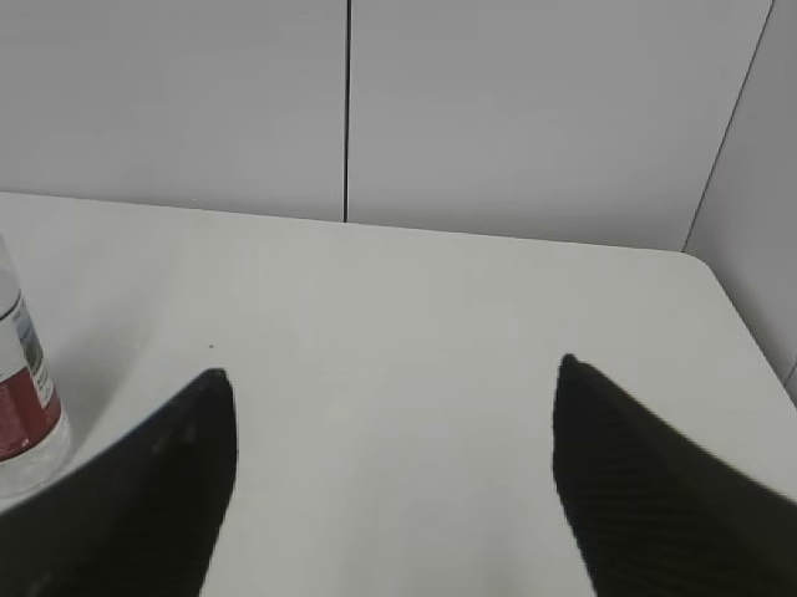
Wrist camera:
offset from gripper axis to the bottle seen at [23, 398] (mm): left by 199, down by 125
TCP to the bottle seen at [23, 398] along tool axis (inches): 7.2
